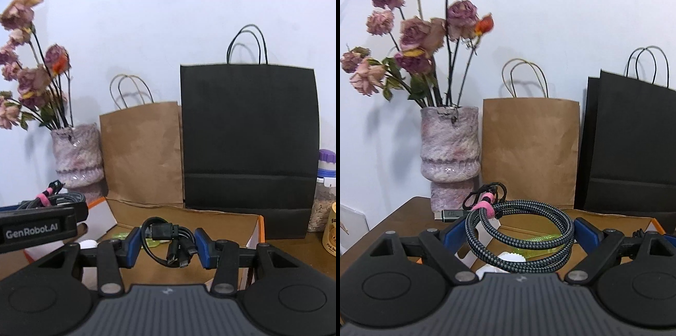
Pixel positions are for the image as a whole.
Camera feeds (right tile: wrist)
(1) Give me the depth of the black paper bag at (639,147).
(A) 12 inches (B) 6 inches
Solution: A
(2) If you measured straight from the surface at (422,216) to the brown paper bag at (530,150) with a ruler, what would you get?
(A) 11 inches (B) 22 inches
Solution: A
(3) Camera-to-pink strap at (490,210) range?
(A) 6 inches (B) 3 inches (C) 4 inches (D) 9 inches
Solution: A
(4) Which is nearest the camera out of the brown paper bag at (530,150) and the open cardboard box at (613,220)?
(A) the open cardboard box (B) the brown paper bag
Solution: A
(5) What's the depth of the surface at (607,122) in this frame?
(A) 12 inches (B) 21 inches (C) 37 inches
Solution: A
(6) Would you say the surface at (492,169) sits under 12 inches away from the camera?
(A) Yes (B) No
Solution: B
